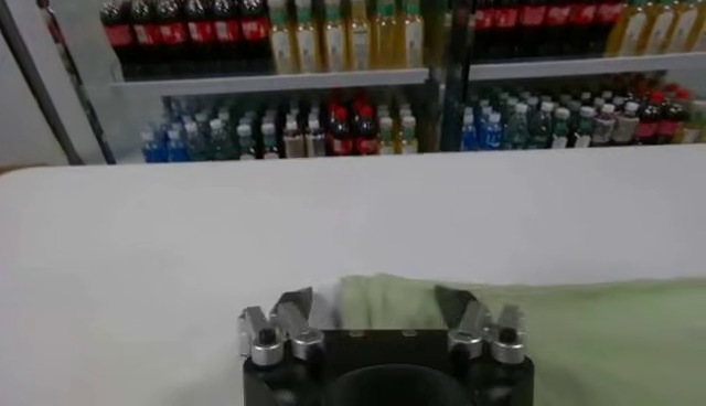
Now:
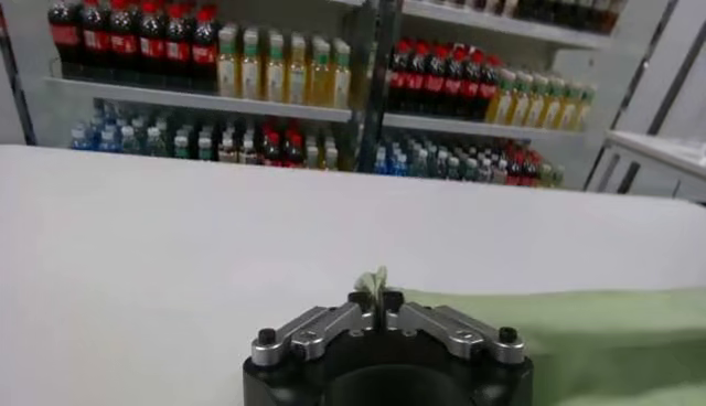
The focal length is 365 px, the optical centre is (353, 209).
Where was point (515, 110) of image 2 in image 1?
[652, 32]
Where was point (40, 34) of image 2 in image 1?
[96, 39]
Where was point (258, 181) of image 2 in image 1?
[315, 184]
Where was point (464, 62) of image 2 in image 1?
out of view
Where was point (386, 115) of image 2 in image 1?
[472, 67]
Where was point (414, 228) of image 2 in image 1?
[567, 245]
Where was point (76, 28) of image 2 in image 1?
[128, 25]
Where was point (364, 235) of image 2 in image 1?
[485, 267]
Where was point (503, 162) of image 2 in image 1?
[632, 105]
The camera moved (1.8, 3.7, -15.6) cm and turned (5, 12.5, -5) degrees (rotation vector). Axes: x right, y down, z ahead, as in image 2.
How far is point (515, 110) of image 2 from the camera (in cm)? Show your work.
Match in image 1: (652, 32)
Lens distortion: small
Without the rotation = (652, 32) rotated by (-5, -12.5, 5) degrees = (541, 109)
Shift in x = 541 - 515 = 26 px
Pixels from centre = 541 - 353 = 188 px
Depth = (focal length * move right - pixels from centre * move ahead) / shift = (365 * 1.8 - 188 * (-15.6)) / 26 = (657 - (-2932.8)) / 26 = 3589.8 / 26 = 138.1 cm
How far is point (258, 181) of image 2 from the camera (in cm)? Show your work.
Match in image 1: (315, 184)
Lens distortion: small
Without the rotation = (315, 184) rotated by (-5, -12.5, 5) degrees = (233, 209)
Shift in y = 209 - 181 = 28 px
Pixels from centre = 209 - 209 = 0 px
Depth = (focal length * move down - pixels from centre * move ahead) / shift = (365 * 3.7 - 0 * (-15.6)) / 28 = (1350.5 - 0) / 28 = 1350.5 / 28 = 48.2 cm
